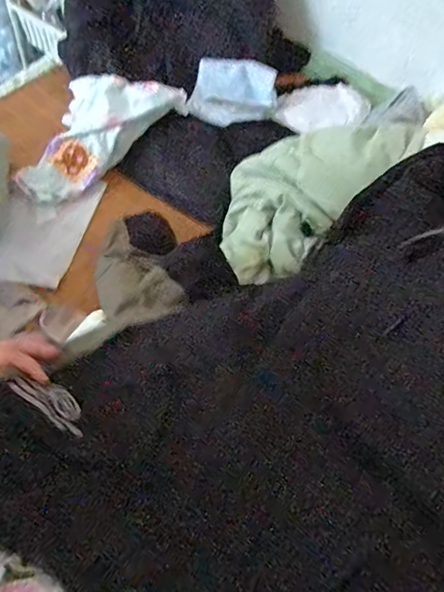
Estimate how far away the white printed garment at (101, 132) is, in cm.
97.4
